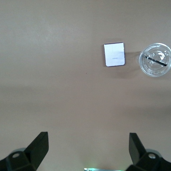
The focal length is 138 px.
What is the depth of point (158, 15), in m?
0.505
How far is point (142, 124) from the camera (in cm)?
60.4
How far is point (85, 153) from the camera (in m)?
0.651
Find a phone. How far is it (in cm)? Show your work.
Position in the image: (114, 54)
Edges: (113, 43), (115, 66)
Apparent span = sqrt((115 - 113)^2 + (66 - 43)^2) = 23 px
Actual span ≈ 8.8 cm
Distance = focal length * actual span / apparent span = 138 * 8.8 / 23 = 52.8 cm
